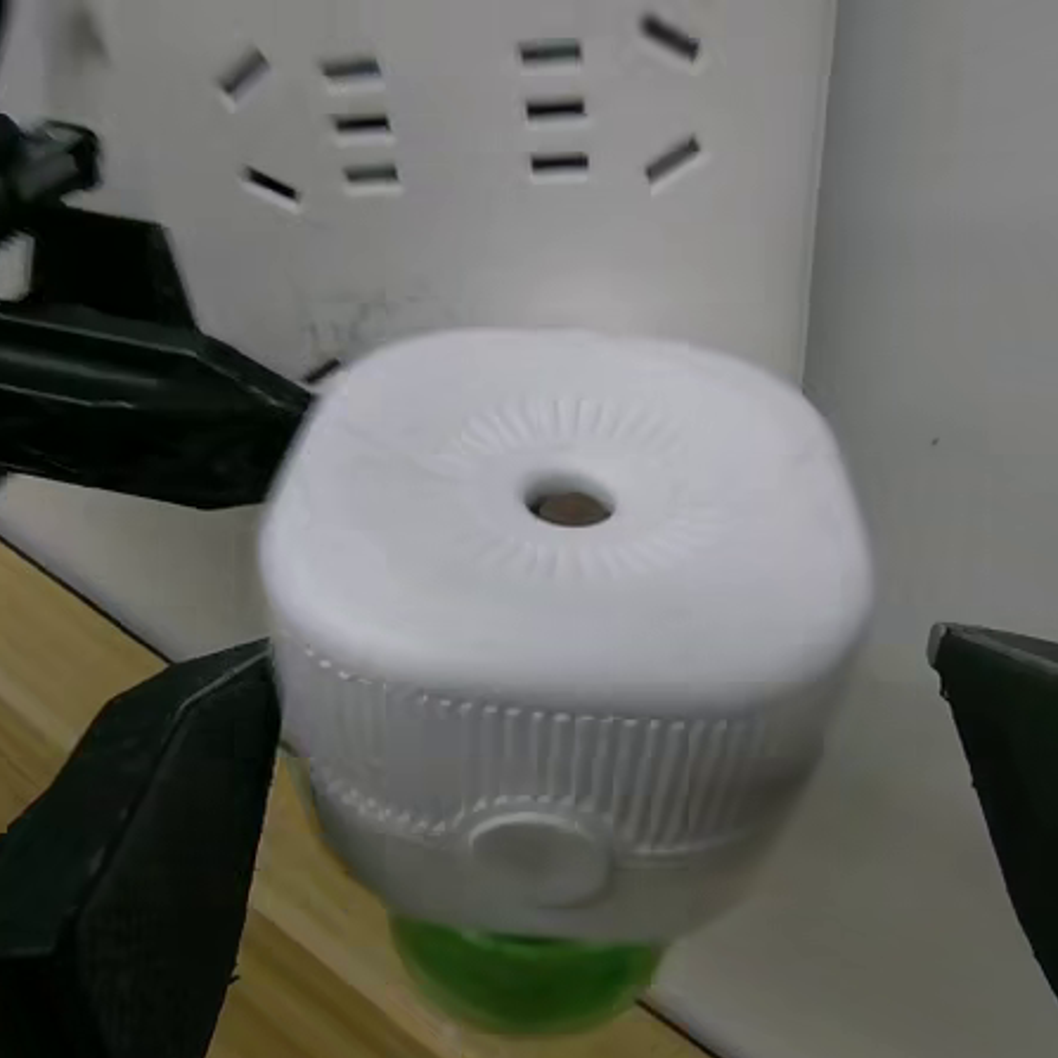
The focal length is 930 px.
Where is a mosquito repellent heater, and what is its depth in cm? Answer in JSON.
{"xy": [571, 604], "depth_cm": 7.6}
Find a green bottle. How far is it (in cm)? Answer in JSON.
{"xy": [526, 971], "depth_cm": 10.2}
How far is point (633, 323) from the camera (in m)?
0.12
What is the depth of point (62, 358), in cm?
12.5
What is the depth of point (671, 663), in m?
0.07
